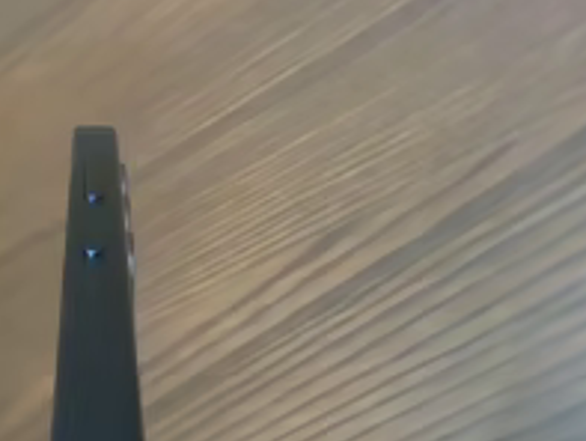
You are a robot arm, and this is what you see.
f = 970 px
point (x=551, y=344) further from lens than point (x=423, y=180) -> no
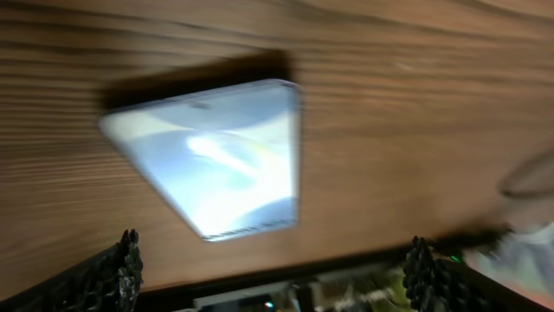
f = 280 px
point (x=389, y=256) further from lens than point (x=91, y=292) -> yes
